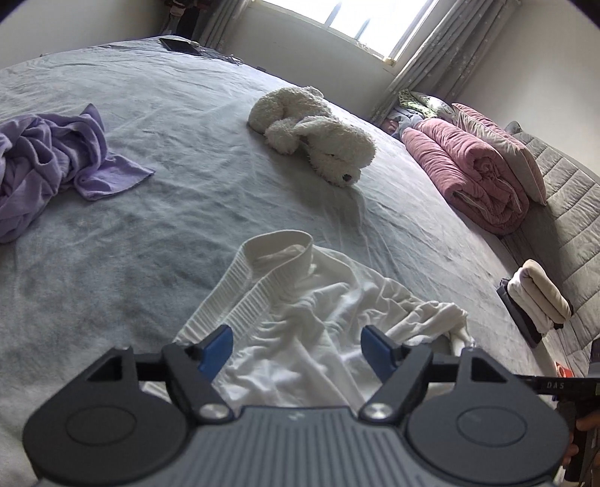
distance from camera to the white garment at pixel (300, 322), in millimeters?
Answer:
235
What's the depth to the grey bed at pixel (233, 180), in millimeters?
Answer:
347
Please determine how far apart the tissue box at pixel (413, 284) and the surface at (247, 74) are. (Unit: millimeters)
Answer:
no tissue box in view
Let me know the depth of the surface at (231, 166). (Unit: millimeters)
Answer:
370
